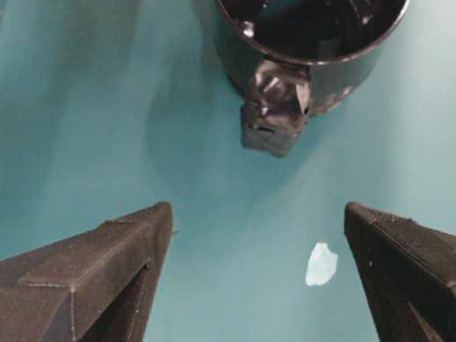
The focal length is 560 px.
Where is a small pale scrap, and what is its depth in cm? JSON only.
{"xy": [321, 264], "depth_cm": 23.7}
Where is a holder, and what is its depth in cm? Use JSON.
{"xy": [360, 67], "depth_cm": 20.2}
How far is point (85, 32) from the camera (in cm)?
25.4
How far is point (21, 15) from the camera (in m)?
0.255
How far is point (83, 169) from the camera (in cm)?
24.1
